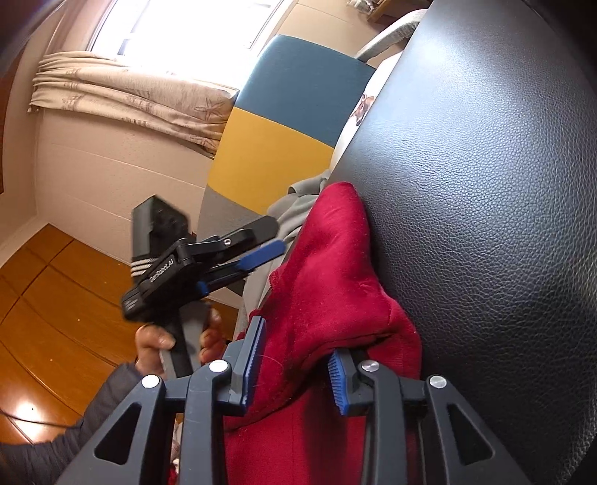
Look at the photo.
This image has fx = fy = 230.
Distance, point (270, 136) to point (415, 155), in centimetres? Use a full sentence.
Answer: Point (415, 155) lies at a distance from point (270, 136) of about 78.0 cm.
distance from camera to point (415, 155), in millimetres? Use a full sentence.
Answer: From where the picture was taken, point (415, 155) is about 150 mm away.
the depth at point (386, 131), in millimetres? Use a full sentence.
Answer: The distance from the camera to point (386, 131) is 211 mm.
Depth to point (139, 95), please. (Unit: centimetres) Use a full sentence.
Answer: In this image, the depth of point (139, 95) is roughly 72.2 cm.
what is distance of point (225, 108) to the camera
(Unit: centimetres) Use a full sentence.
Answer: The z-distance from the camera to point (225, 108) is 82.2 cm.
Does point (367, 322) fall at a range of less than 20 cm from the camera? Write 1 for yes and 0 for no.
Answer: 1
